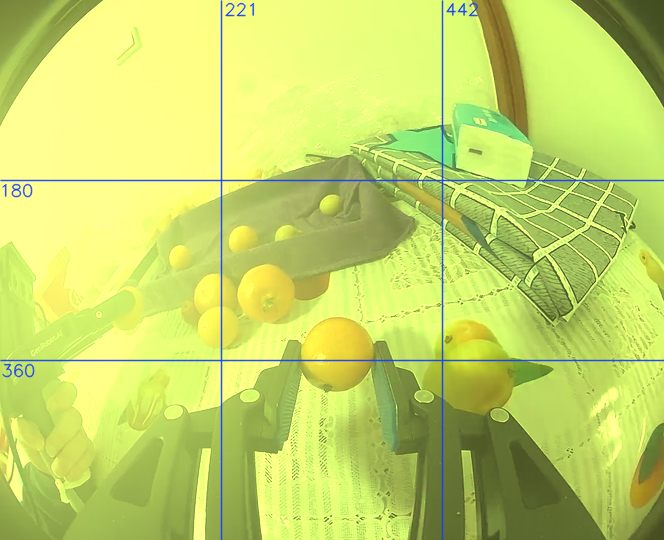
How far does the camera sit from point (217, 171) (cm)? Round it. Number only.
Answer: 46
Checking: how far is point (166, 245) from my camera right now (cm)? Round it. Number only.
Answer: 34
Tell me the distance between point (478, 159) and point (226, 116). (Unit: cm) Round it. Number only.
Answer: 49
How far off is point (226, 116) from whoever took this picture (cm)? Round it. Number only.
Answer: 42
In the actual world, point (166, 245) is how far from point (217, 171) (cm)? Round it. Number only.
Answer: 22
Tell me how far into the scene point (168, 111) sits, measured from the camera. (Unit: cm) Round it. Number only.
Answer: 39
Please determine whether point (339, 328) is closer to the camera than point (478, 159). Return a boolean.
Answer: true
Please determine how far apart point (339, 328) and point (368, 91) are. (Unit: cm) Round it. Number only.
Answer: 49
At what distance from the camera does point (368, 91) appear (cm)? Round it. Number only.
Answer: 40
